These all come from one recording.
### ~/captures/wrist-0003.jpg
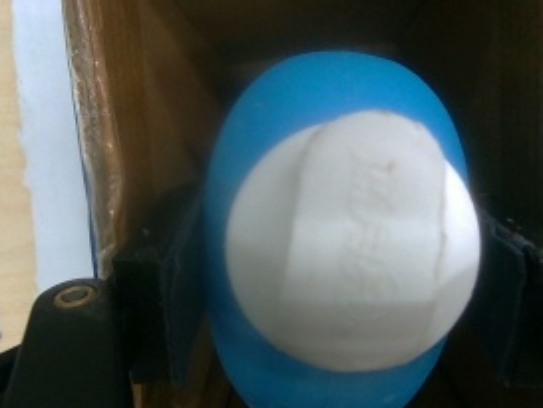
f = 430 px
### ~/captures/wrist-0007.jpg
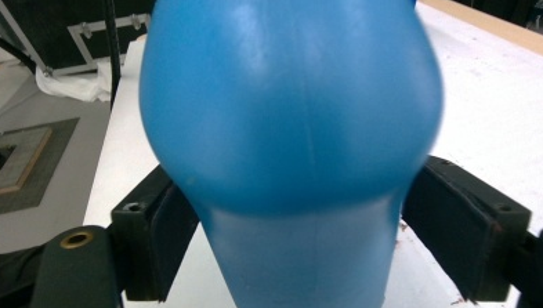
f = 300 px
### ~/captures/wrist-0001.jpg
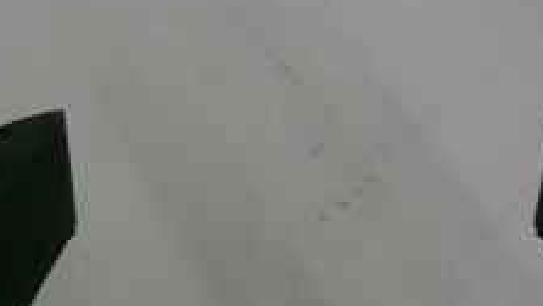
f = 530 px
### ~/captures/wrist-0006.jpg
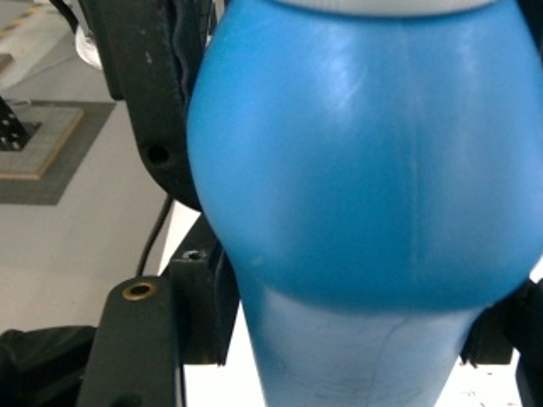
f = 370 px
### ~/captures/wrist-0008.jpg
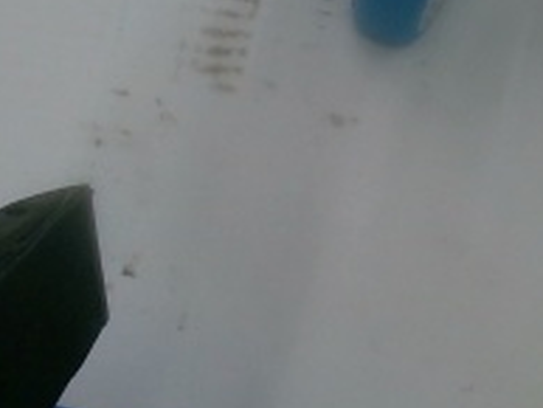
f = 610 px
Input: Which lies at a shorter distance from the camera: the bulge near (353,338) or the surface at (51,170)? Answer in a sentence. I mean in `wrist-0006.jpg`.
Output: The bulge near (353,338) is in front.
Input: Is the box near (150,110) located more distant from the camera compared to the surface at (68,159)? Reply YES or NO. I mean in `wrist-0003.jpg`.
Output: NO
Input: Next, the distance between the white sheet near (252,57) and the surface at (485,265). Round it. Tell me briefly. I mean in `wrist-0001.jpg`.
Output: 6 inches or so.
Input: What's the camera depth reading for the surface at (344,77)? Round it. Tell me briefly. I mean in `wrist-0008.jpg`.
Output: Approximately 14 inches.
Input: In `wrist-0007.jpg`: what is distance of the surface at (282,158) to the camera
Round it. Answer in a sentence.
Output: The surface at (282,158) sits about 2 inches away.
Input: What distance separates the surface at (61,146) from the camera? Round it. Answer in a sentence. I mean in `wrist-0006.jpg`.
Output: Its depth is about 58 inches.
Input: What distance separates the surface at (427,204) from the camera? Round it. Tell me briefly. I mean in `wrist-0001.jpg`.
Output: Depth: 10 inches.
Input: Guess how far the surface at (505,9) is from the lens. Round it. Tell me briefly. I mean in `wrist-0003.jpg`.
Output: Depth: 4 inches.
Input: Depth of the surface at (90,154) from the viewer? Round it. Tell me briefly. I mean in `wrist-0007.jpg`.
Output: Estimated at 54 inches.
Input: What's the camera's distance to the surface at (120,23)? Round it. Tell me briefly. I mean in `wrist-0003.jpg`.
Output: About 4 inches from the camera.
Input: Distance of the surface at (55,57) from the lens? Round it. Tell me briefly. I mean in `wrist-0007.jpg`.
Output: Depth: 67 inches.
